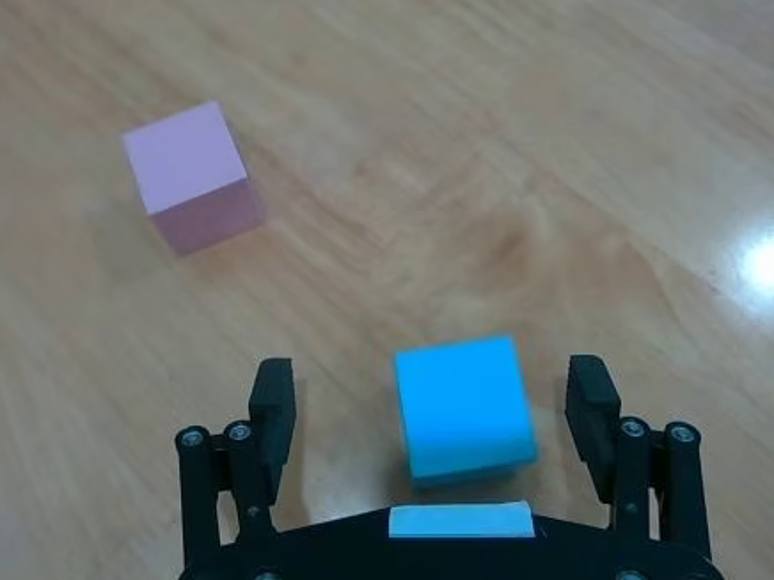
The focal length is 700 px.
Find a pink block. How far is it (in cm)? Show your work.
Pixel: (196, 190)
Opposite edges: (168, 118), (217, 241)
Size in pixels = √((217 − 168)² + (241 − 118)²) = 132 px
Actual size ≈ 4.0 cm
Distance from the camera = focal length × actual size / size in pixels = 700 × 4.0 / 132 = 21.2 cm
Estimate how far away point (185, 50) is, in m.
0.257
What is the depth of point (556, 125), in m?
0.239
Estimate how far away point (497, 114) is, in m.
0.242
